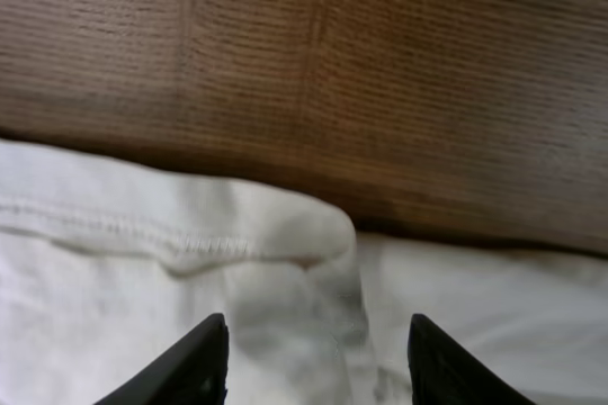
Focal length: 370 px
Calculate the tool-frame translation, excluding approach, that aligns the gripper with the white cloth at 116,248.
Left 7.2 centimeters, up 0.1 centimeters
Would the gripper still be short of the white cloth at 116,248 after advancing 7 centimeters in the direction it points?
No
